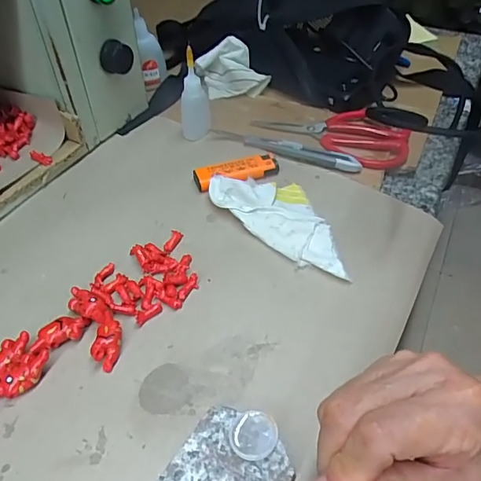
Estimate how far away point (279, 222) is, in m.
0.385
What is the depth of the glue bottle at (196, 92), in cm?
45.2
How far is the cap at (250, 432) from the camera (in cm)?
25.8
